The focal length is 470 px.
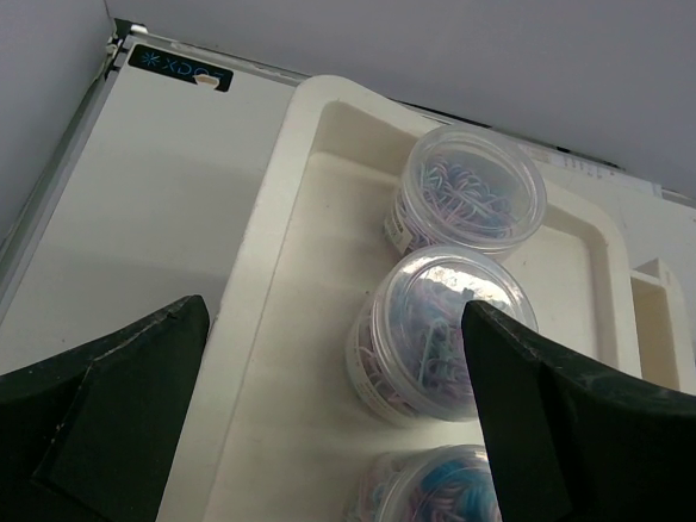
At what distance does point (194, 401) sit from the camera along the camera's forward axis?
5.70 inches

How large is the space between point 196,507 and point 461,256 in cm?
11.8

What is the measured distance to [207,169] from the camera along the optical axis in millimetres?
487

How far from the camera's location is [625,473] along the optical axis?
0.203 feet

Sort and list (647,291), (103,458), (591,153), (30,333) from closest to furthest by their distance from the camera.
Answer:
(103,458) < (647,291) < (30,333) < (591,153)

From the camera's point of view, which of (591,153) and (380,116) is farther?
(591,153)

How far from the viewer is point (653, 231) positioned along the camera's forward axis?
629 mm

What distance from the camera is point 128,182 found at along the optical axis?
45.8 centimetres

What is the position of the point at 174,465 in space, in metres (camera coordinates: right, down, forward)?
(-0.050, 0.059, 0.134)

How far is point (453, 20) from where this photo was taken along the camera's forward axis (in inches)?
20.04

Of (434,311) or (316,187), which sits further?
(316,187)

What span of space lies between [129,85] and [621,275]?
50.2cm

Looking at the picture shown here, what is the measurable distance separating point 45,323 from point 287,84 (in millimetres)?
370

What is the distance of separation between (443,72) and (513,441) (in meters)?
0.549

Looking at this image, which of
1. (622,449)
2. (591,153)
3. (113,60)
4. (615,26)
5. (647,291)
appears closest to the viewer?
(622,449)

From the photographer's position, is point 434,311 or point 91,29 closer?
point 434,311

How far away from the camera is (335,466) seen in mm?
178

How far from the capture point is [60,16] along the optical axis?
44.3cm

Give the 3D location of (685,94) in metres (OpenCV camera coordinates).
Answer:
(0.407, -0.200, 0.554)

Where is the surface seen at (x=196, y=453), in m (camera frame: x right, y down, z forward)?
(-0.045, 0.057, 0.138)

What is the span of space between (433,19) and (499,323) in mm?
486

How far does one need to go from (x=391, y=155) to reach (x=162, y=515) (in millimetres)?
173

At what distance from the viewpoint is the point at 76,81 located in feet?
1.661
